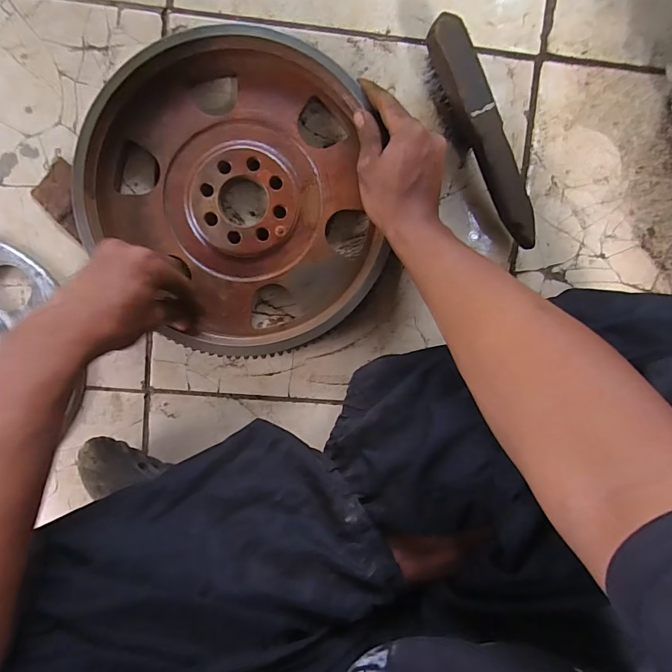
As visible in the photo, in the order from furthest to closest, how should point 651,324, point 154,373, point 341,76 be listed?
point 154,373, point 341,76, point 651,324

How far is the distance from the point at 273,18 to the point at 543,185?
34.4 cm

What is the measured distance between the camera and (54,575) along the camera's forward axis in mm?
276

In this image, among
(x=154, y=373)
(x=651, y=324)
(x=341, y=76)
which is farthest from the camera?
(x=154, y=373)

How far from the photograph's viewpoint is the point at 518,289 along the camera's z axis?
0.28m

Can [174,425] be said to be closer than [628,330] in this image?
No

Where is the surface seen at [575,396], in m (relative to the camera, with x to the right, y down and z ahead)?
(0.131, 0.033, 0.221)

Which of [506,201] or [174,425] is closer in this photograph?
[506,201]

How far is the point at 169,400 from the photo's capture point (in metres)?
0.46

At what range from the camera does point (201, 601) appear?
297 millimetres

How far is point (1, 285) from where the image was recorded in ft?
1.42

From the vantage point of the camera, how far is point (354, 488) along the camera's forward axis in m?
0.39

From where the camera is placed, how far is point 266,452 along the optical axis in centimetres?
39.0

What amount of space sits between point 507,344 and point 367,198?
0.20 metres

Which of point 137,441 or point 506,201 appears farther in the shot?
point 137,441

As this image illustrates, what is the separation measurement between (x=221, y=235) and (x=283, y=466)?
241 millimetres

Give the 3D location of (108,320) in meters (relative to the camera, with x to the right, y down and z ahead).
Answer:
(-0.166, -0.011, 0.294)

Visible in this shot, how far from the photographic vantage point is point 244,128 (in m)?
0.41

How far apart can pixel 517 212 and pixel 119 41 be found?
44.9cm

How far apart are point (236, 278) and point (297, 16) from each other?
28.2 centimetres

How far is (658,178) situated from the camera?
46.2cm

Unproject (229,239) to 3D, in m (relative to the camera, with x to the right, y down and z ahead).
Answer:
(-0.112, -0.101, 0.421)

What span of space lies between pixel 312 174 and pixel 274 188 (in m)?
0.04
